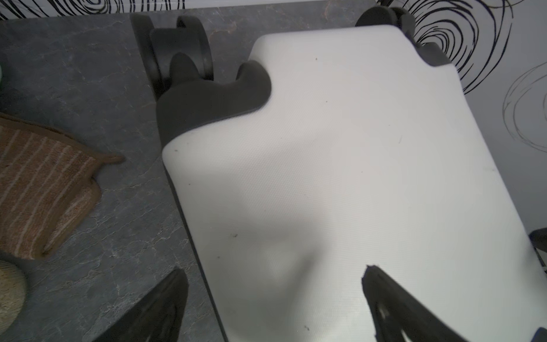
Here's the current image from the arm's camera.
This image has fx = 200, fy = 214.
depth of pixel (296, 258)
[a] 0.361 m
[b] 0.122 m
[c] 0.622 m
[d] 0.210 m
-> b
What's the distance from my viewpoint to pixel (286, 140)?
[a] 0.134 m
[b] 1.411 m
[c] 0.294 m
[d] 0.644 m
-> a
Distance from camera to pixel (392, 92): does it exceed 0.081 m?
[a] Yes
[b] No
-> a
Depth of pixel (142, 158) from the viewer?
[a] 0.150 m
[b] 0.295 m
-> b
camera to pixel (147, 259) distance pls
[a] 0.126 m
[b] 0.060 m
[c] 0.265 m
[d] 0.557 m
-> c
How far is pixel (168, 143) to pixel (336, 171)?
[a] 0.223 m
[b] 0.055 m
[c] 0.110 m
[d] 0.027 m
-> c
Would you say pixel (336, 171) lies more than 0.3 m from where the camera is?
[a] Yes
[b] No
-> b
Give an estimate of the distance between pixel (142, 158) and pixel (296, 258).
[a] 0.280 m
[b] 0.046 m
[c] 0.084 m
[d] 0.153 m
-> a
